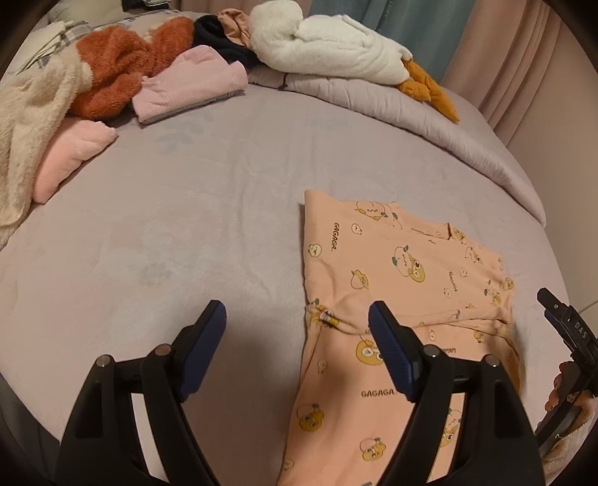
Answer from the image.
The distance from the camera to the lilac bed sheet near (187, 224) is 22 centimeters.
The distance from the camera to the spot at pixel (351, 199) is 30 centimeters.
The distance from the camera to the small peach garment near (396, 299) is 22 centimeters.
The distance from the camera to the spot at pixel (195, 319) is 17 centimeters.
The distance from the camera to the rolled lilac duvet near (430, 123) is 47 centimeters.
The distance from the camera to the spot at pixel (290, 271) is 22 centimeters.
